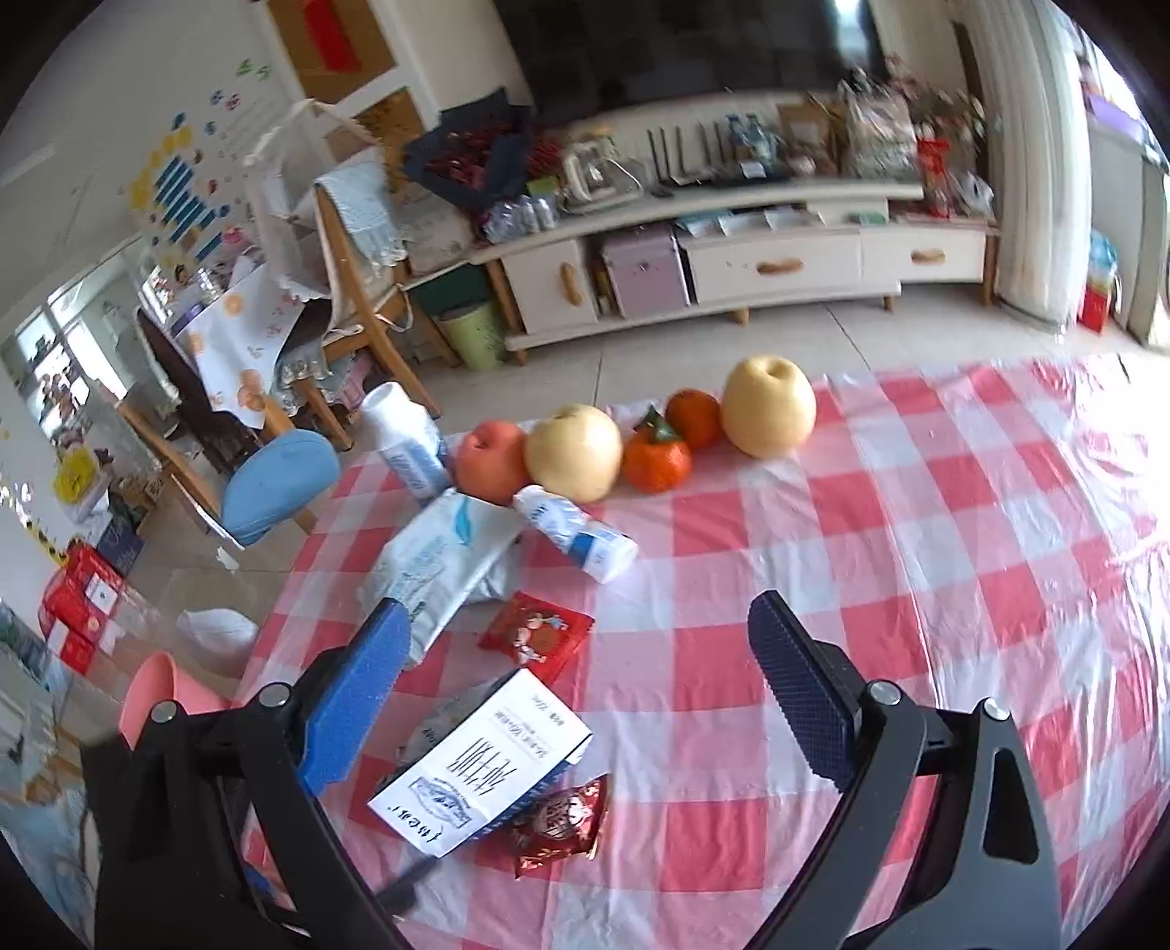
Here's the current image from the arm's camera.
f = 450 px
- To end up at the white carton seen at (510, 750), should the red-and-white checked cloth seen at (936, 489) be nudged left or right?
- Left.
- Toward the red-and-white checked cloth seen at (936, 489), does the white carton seen at (510, 750) need to move up or down in the image?
- Up.
- Which horizontal direction does the blue-and-white wrapper seen at (603, 552) take toward the red-and-white checked cloth seen at (936, 489) in this image, right or left?
- Right.
- Relative to the photo, should the white carton seen at (510, 750) be pushed down or up so it arrives at the blue-and-white wrapper seen at (603, 552)?
- Up.
